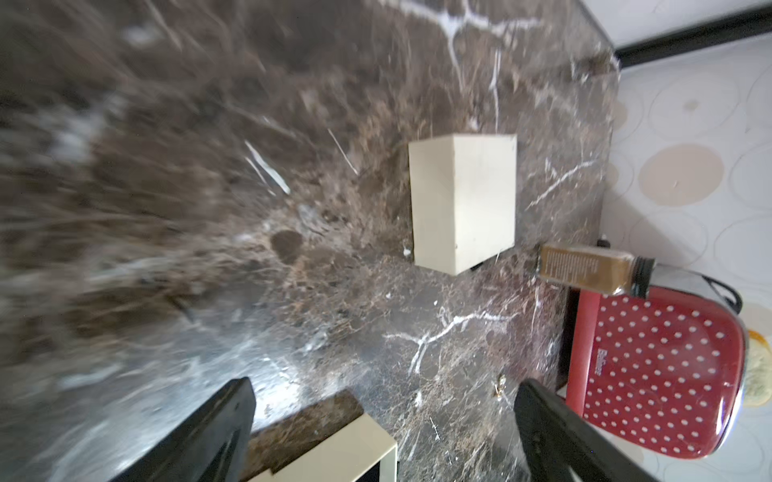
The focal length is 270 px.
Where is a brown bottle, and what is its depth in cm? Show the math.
Position in the image: (601, 270)
Edge pixels: (591, 290), (599, 247)
Apparent size = √((599 − 591)² + (290 − 247)²) = 44 px
True size ≈ 4.6 cm
Depth = focal length × true size ÷ apparent size = 270 × 4.6 ÷ 44 = 28.2 cm
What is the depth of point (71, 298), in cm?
9.0
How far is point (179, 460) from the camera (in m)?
0.063
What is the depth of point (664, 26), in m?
0.444
